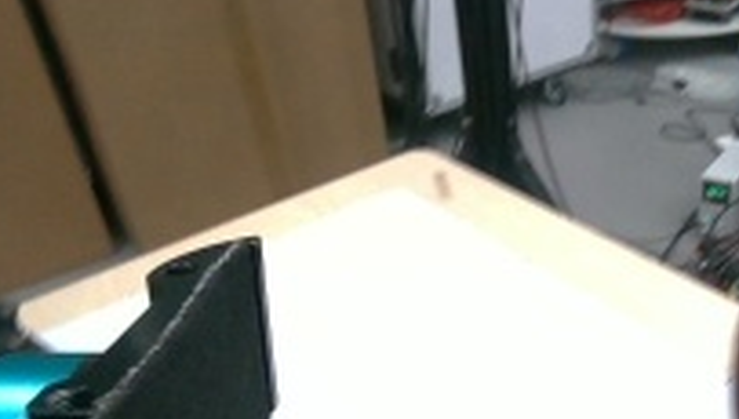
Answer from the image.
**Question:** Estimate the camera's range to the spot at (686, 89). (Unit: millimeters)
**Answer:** 2621 mm

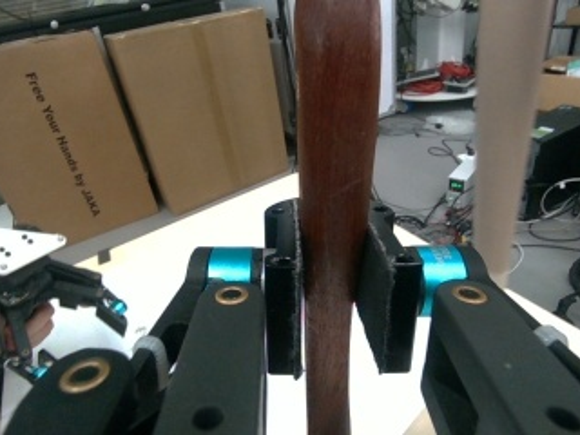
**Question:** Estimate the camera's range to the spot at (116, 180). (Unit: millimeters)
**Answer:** 1970 mm

